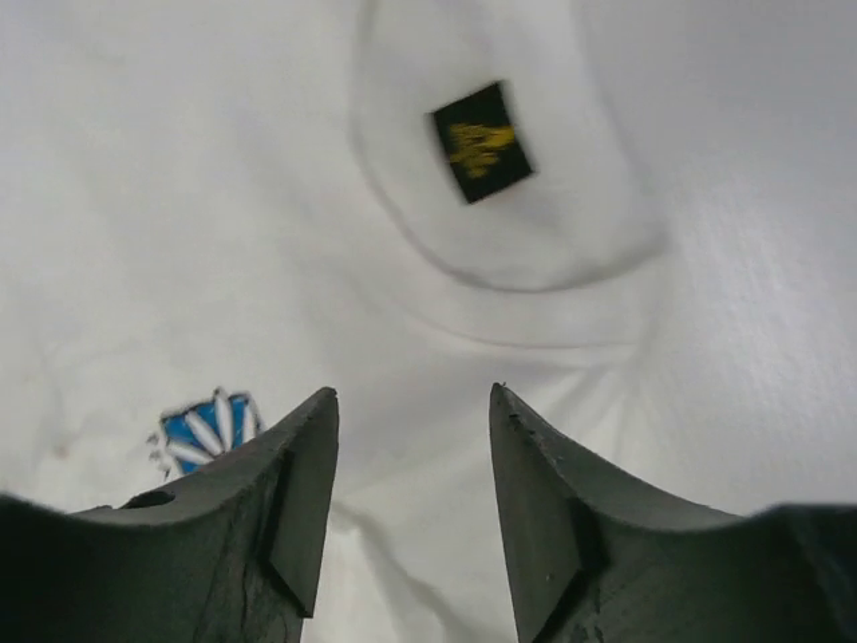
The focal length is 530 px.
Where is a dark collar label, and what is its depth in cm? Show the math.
Pixel: (474, 127)
Edges: (465, 98), (500, 191)
Size in the image = sqrt((500 - 465)^2 + (191 - 98)^2) = 99 px
Real size: about 3.9 cm
Distance from the camera = focal length * real size / size in the image = 530 * 3.9 / 99 = 20.9 cm
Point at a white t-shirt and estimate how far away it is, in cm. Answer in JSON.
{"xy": [236, 215], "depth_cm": 25.0}
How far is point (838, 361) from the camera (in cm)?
18.8
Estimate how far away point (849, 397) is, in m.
0.189
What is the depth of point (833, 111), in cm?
17.2
